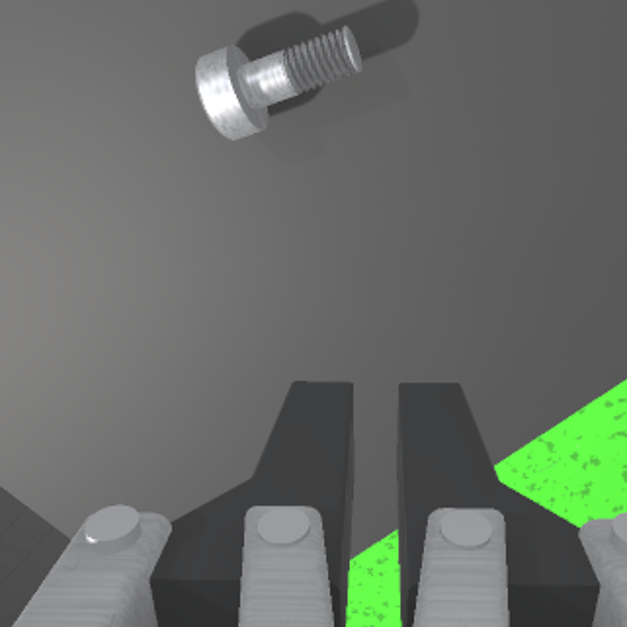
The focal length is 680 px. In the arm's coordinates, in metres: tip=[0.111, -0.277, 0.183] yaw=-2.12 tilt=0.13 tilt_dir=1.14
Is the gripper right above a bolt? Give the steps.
Bolt: pixel (268, 79)
Where the gripper would land: (430, 192)
Gap right in the picture ≈ -0.042 m
Gap up in the picture ≈ 0.033 m
Picture right, in the arm's axes = (cos(yaw), sin(yaw)) = (cos(-2.12), sin(-2.12)) = (-0.522, -0.853)
Picture up, in the arm's axes = (-sin(yaw), cos(yaw)) = (0.853, -0.522)
Move = gap right · picture right + gap up · picture up = -0.042 · (-0.522, -0.853) + 0.033 · (0.853, -0.522) = (0.050, 0.019) m
New position = tip + move = (0.111, -0.277) + (0.050, 0.019) = (0.161, -0.258) m
Length of the move = √(0.050² + 0.019²) = 0.053 m
Lined up (within 0.02 m)? 0.053 ≥ 0.02, so no
